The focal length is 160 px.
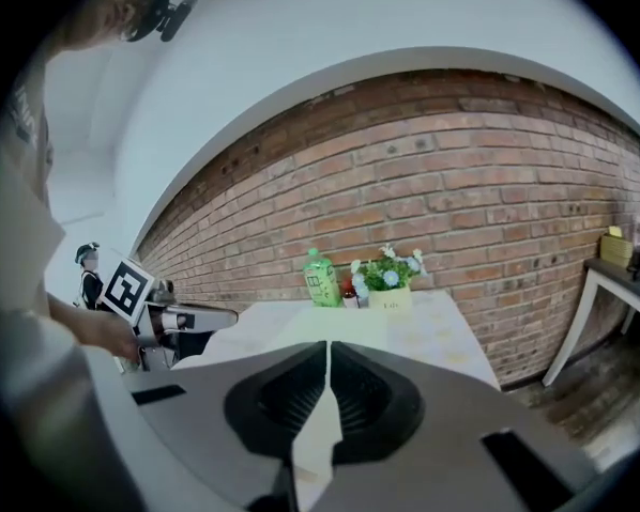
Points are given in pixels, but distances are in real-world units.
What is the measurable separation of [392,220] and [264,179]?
1.532ft

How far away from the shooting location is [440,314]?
1.098ft

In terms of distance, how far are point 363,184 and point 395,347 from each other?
17.27 inches

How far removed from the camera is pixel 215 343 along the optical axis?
46.5cm

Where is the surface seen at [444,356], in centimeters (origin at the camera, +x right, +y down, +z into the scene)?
(23.5, 19.0, 22.4)

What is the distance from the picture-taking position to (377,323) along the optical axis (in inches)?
12.29

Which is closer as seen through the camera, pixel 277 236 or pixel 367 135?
pixel 367 135

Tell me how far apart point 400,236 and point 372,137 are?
307mm

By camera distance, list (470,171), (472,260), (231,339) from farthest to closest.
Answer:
(231,339), (472,260), (470,171)

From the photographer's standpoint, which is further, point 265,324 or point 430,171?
point 265,324

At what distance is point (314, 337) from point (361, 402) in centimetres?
27.1

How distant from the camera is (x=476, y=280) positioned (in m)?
0.382

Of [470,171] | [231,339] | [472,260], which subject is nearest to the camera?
[470,171]

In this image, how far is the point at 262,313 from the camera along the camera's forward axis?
2.021 ft

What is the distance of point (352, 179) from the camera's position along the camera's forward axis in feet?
1.482

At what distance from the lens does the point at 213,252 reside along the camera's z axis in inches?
30.53

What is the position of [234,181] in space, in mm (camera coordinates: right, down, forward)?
(-357, -314, 608)

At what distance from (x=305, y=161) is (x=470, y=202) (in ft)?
1.701

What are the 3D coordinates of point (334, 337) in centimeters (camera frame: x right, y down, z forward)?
(2.8, 16.4, 30.2)

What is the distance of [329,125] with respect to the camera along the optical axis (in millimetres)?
429

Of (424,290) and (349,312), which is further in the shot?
(424,290)

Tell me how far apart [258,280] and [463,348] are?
738 millimetres

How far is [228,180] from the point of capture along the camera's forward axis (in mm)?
618
